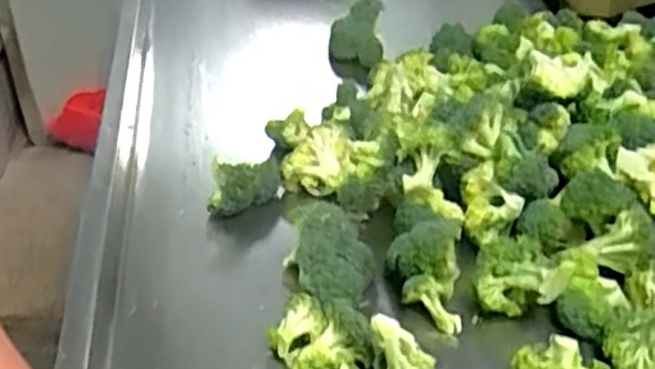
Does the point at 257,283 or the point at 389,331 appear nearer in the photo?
the point at 389,331

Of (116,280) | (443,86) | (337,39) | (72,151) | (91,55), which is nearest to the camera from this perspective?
(116,280)

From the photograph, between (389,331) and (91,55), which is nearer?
(389,331)

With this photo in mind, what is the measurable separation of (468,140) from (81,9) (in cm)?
126.8

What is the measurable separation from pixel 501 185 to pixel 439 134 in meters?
0.066

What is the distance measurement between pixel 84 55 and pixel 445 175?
1310 millimetres

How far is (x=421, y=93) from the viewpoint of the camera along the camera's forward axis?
759 millimetres

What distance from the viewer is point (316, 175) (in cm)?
67.7

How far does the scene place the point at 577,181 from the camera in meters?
0.620

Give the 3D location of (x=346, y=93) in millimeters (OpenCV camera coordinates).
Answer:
(18, -89, 763)

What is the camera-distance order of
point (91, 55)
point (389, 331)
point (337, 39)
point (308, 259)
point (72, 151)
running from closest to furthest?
point (389, 331), point (308, 259), point (337, 39), point (91, 55), point (72, 151)

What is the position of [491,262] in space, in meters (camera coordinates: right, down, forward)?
(0.121, 0.058, 0.577)

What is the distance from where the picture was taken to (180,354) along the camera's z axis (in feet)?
1.891

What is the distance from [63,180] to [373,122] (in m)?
1.455

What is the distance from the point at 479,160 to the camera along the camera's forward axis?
0.654 meters

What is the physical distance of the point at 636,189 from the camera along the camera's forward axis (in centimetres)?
60.3

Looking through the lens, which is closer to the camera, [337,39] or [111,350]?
[111,350]

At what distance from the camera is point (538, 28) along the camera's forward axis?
33.54 inches

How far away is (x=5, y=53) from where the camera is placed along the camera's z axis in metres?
1.829

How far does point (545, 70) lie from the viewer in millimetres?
713

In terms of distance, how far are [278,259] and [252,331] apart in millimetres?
68

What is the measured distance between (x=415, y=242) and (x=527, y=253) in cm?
8.4

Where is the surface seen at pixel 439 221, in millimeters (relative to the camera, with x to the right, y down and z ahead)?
(83, 27, 574)
